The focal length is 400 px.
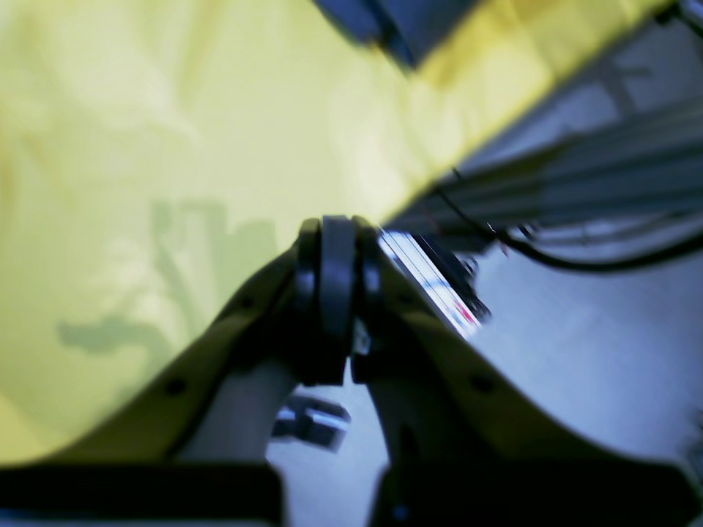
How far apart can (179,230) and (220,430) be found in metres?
0.193

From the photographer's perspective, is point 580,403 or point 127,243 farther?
point 580,403

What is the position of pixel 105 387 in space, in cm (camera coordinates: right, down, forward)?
(-14.8, 7.5, 23.0)

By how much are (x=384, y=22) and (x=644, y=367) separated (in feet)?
3.975

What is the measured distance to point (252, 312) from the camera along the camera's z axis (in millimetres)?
86

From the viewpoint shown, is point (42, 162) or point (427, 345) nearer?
point (427, 345)

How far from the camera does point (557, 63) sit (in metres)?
0.295

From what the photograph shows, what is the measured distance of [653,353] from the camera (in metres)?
1.097

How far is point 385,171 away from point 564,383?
1023mm

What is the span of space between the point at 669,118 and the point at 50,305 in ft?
1.286

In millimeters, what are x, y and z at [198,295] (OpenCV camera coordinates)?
(-93, 19, 238)

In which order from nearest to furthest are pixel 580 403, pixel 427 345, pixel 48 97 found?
pixel 427 345 < pixel 48 97 < pixel 580 403

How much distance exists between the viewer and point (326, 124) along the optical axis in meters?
0.250

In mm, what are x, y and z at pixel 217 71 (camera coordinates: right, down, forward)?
(-80, -115, 235)

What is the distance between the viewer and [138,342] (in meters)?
0.232

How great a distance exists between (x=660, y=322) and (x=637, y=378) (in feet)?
0.523

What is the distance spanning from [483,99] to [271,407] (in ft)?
0.859

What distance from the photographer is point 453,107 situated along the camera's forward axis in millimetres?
273

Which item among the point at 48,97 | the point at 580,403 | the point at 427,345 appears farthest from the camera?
the point at 580,403

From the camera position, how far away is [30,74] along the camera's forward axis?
21.5 centimetres

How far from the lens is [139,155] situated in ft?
0.746

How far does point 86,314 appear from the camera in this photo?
8.87 inches
